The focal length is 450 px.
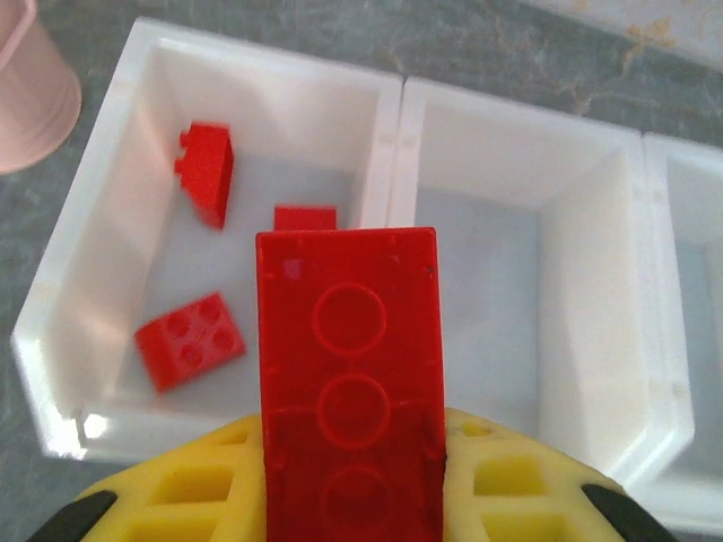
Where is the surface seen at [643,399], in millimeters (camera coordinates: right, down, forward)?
(115, 51, 176)

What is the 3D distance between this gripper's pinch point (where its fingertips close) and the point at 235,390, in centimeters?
14.5

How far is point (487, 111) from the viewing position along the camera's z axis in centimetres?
20.6

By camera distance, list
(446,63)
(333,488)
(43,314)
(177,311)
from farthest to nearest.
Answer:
(446,63) → (177,311) → (43,314) → (333,488)

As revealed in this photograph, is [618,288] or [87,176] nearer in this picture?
[87,176]

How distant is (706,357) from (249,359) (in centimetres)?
27.6

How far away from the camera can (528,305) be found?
26.3cm

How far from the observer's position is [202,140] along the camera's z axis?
0.745 feet

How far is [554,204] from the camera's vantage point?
10.38 inches

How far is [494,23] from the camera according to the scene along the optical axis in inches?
13.10

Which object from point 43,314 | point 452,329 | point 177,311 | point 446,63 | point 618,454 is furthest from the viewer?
point 446,63

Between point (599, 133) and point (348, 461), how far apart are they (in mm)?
209

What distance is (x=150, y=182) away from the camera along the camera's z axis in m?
0.21

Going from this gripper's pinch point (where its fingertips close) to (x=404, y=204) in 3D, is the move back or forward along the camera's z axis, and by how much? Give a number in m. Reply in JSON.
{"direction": "forward", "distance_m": 0.090}

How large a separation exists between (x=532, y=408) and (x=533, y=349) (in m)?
0.03

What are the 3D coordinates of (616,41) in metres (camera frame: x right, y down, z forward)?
(0.206, -0.183, 0.349)

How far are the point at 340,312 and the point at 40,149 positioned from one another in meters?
0.25

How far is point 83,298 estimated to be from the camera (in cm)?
16.8

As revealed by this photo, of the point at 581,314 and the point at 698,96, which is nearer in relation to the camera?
the point at 581,314

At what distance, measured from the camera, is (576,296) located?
0.754 feet

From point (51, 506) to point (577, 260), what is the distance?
0.921 ft

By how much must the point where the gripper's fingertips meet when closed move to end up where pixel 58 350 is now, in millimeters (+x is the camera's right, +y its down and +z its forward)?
(-108, -7, 64)

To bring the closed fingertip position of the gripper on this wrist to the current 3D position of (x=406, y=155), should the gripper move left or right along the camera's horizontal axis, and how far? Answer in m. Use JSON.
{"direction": "right", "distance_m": 0.020}

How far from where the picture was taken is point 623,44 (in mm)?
348

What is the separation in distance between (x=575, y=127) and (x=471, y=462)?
0.641ft

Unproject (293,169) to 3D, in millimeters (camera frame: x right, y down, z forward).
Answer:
(-37, -61, 264)

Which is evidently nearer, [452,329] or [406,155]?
[406,155]
